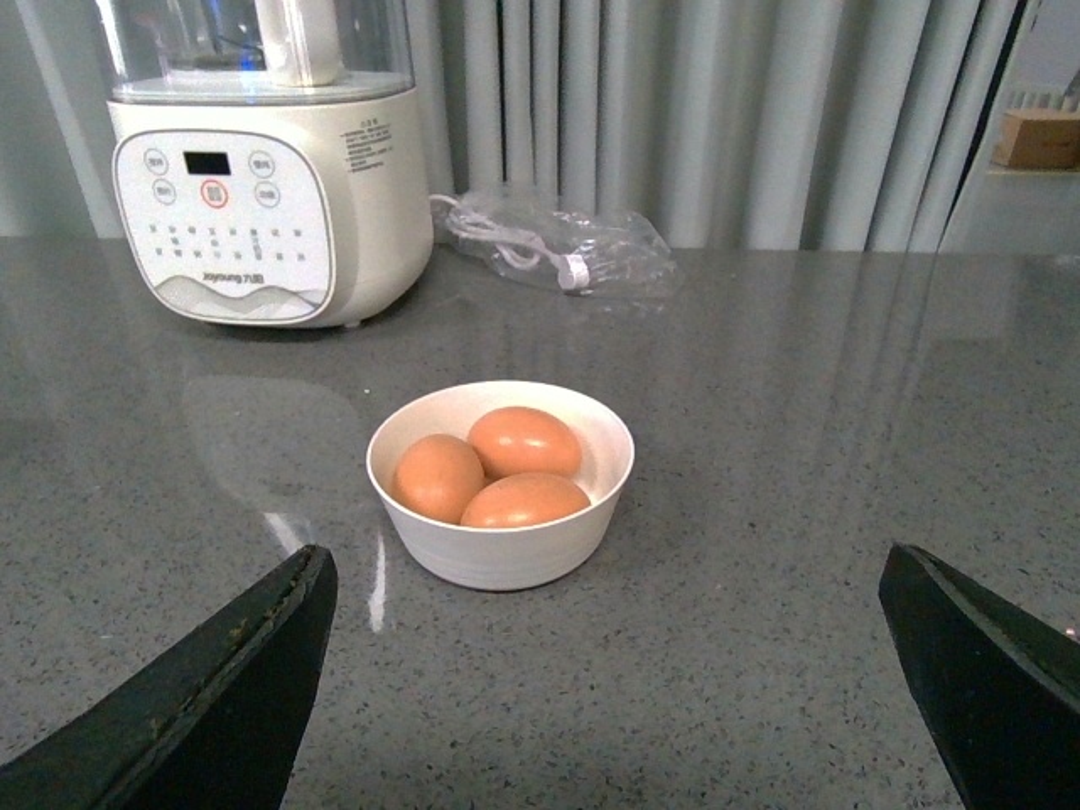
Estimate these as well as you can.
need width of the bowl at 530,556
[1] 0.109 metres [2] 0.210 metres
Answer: [1]
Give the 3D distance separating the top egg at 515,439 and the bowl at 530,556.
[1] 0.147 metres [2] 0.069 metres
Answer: [2]
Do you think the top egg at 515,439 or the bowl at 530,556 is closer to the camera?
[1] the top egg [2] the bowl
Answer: [2]
